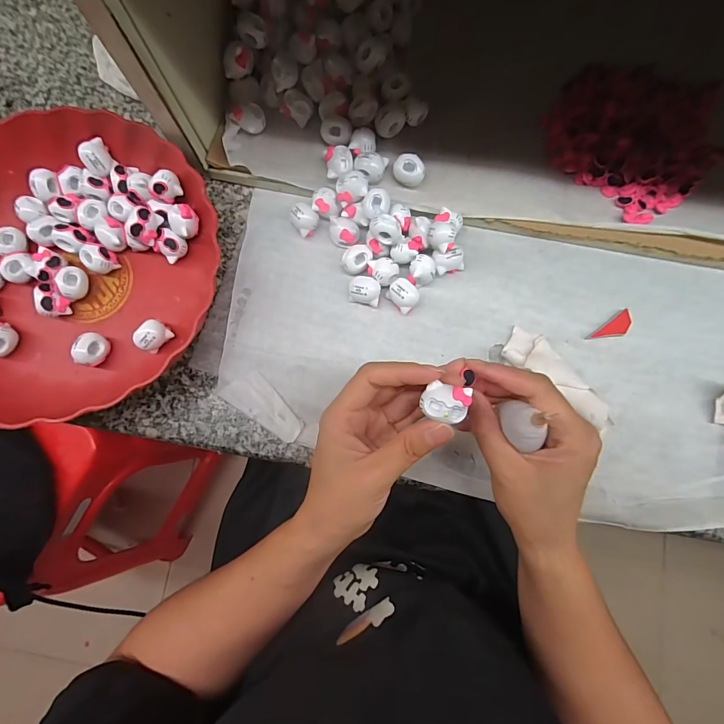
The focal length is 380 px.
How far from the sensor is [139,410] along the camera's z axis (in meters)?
0.307

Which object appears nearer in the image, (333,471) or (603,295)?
(333,471)

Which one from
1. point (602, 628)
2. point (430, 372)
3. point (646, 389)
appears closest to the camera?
point (430, 372)

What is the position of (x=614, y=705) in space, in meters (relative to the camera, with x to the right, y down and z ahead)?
(0.159, 0.216, 0.242)

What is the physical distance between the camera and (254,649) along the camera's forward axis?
0.264m

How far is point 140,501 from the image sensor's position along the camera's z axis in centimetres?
106.5

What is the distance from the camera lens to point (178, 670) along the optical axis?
25.5 cm

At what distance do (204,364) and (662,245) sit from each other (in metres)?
0.383

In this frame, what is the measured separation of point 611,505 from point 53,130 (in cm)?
53.7

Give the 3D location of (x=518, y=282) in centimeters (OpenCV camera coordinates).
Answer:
(13.0, -6.6, 32.0)

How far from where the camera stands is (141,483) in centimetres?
105.2

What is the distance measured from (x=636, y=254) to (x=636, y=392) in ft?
0.377

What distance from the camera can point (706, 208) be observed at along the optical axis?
32.8 centimetres

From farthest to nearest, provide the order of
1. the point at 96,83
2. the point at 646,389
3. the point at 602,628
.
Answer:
the point at 96,83 > the point at 646,389 > the point at 602,628

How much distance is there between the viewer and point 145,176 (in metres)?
0.318

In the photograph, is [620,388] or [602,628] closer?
[602,628]

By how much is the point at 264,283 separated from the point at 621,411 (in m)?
0.303

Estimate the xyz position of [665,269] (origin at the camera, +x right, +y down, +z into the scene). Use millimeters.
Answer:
(256, -78, 324)

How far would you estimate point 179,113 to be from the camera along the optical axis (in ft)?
0.917

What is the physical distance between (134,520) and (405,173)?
116.5 cm

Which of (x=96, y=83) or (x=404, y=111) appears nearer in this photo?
(x=404, y=111)

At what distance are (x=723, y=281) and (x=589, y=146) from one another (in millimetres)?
159

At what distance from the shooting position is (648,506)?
288 millimetres
